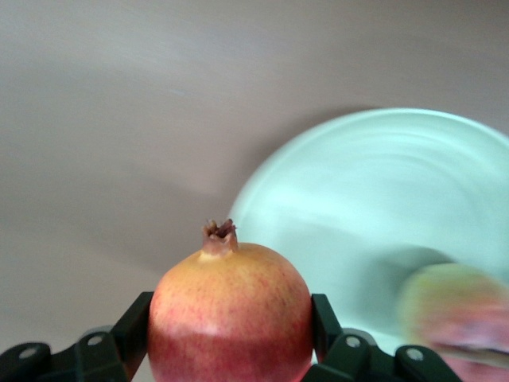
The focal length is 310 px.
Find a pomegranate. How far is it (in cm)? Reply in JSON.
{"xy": [231, 314], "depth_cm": 11.3}
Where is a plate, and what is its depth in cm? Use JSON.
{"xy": [380, 194], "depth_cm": 22.4}
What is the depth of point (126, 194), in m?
0.251
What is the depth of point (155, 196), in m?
0.248
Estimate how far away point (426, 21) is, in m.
0.197
